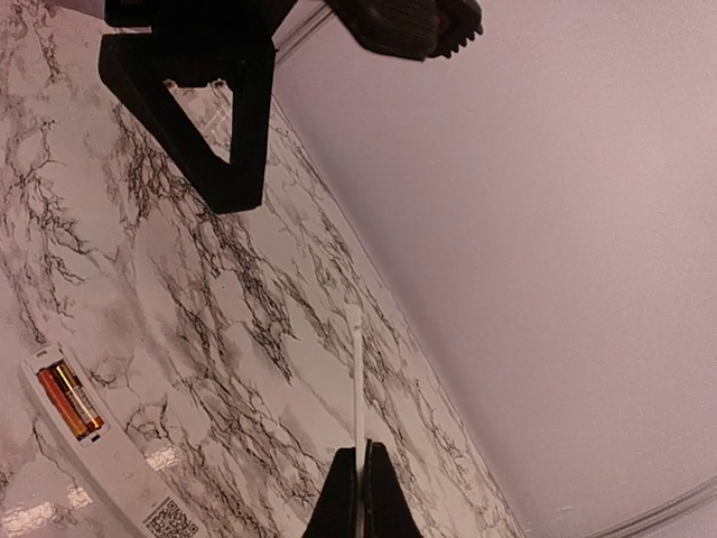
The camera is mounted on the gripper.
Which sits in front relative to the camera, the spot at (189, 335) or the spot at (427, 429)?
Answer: The spot at (189, 335)
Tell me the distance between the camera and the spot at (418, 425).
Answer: Roughly 48.8 centimeters
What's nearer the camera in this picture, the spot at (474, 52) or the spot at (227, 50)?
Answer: The spot at (227, 50)
